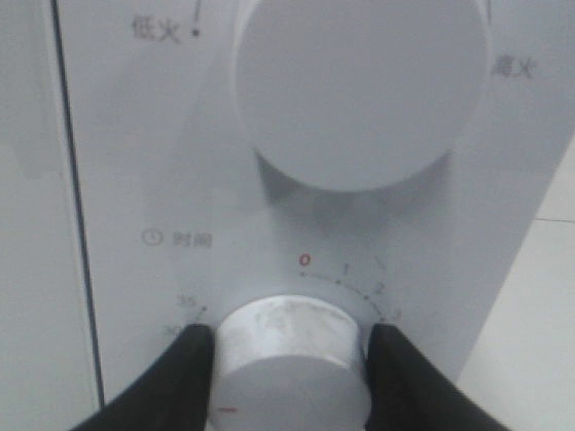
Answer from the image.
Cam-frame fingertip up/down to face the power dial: up
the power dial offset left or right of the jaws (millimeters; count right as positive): 9
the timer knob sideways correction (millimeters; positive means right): -1
